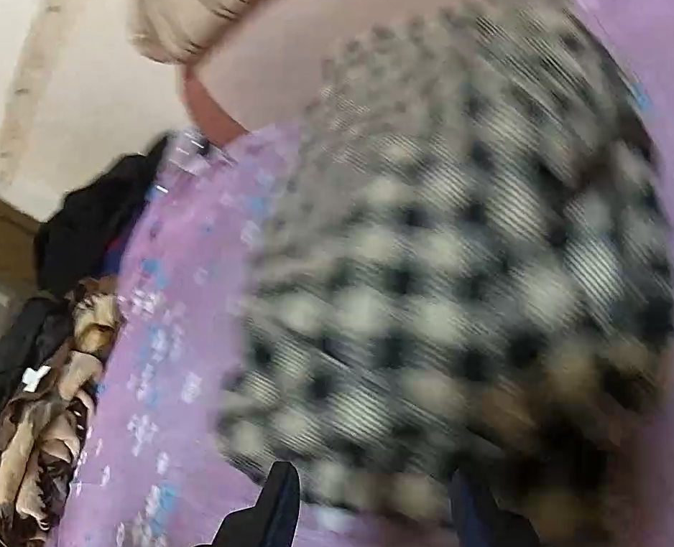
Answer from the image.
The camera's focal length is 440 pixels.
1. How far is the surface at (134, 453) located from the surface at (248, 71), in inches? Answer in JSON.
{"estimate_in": 19.3}
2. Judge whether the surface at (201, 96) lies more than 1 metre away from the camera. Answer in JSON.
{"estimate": false}
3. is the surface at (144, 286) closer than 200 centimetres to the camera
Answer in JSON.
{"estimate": true}
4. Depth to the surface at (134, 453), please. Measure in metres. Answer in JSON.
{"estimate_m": 0.357}
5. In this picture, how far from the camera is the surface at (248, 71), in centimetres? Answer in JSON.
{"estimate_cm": 55.8}
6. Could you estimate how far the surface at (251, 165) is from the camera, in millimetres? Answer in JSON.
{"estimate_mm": 561}
